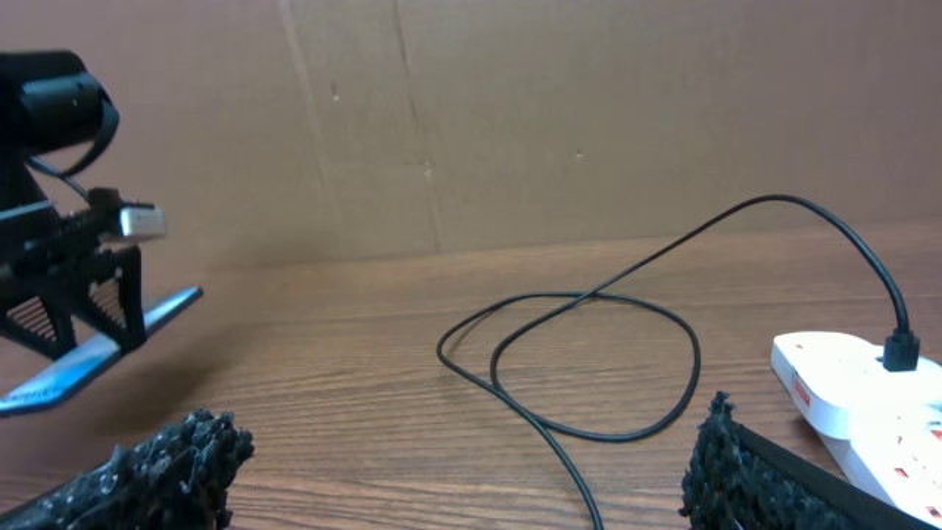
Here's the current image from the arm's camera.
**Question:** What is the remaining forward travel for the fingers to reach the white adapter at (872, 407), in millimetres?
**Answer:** Close to 129 mm.

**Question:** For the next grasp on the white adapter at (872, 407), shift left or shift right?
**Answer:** I'm going with right.

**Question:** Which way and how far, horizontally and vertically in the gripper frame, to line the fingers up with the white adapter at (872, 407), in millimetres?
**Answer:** It's 217 mm to the right and 105 mm down.

